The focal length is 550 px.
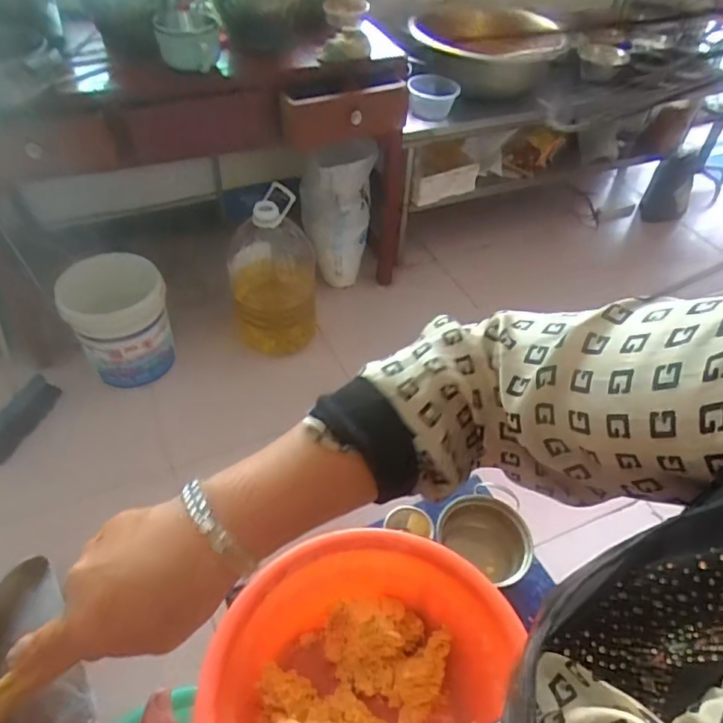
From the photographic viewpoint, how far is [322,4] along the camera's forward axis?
159.7 centimetres

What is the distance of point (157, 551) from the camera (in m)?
0.289

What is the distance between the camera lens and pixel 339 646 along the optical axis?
829mm

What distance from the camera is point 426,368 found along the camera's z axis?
33.3 centimetres

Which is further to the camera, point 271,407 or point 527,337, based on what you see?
point 271,407

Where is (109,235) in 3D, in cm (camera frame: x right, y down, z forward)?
(-91.7, -45.6, 201.7)

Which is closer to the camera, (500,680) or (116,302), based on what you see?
(500,680)

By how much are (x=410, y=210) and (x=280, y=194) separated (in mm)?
600

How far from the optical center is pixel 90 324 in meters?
1.531

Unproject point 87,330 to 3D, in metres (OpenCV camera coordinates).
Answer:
(-0.763, -0.087, 1.539)

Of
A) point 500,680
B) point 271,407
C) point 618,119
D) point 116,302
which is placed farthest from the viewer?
point 618,119

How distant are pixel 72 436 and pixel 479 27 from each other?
87.89 inches

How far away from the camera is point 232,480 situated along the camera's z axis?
1.041 ft

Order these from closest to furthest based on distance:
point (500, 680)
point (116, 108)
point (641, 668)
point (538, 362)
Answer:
1. point (641, 668)
2. point (538, 362)
3. point (500, 680)
4. point (116, 108)

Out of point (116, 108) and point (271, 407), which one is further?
point (271, 407)

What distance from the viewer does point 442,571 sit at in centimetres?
83.1

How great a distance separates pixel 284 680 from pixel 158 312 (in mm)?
1160

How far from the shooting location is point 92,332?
154.6cm

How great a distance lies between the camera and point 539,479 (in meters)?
0.353

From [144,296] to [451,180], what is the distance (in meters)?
1.201

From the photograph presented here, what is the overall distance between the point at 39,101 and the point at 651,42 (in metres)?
2.299

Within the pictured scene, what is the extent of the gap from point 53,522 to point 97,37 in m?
1.277

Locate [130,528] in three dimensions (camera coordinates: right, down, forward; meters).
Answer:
(-0.129, 0.093, 0.306)
